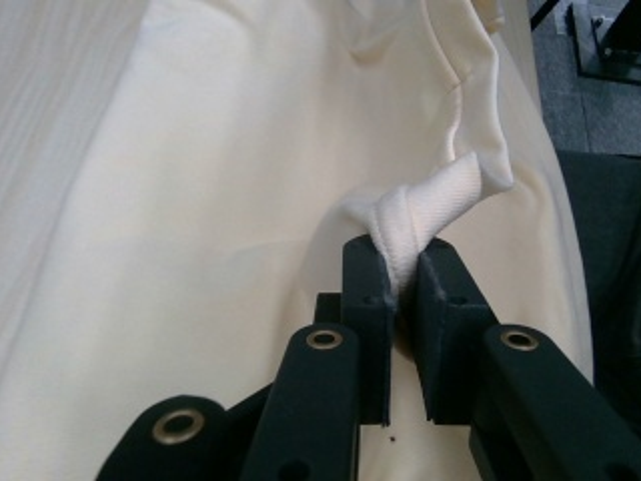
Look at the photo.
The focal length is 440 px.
### does the camera sit more than 500 mm from the cream cloth located at (181, 249)
no

### What's the length of the vector from the cream cloth located at (181, 249) to point (229, 289) in mm? A rough figure will do.
32

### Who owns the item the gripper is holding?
Can't tell from the photo.

### Say the depth of point (37, 153). (in mm) A rough figure will do.
241

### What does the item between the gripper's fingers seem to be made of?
Fabric.

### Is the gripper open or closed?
The gripper is closed on a fold of the material.

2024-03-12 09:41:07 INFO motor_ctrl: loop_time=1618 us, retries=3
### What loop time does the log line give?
1618 us

